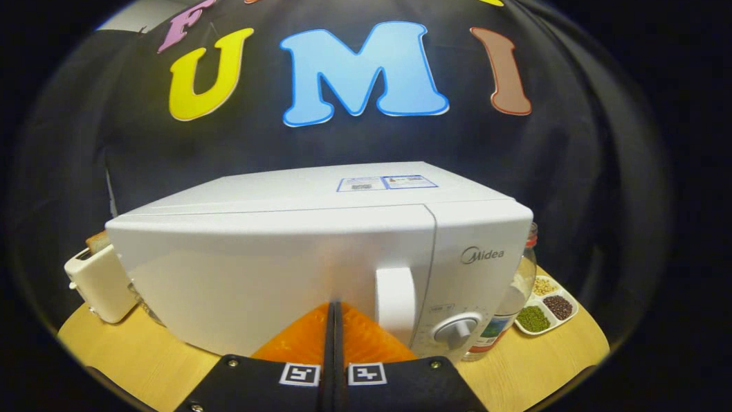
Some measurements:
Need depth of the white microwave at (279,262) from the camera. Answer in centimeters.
approx. 11.8 centimeters
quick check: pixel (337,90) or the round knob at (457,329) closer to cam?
the round knob at (457,329)
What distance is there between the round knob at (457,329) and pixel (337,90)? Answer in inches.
approx. 19.3 inches
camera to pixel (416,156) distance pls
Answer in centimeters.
approx. 45.0 centimeters
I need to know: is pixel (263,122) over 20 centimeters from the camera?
yep
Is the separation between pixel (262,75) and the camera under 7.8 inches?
nope
